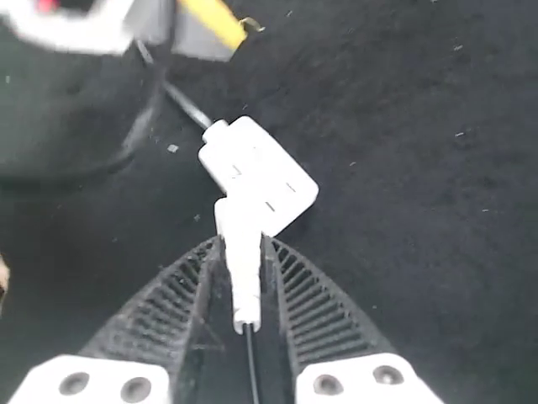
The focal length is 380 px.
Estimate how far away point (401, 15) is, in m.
0.189
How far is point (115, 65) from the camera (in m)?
0.187
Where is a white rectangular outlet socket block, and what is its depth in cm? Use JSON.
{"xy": [241, 156], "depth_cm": 15.6}
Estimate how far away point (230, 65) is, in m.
0.186
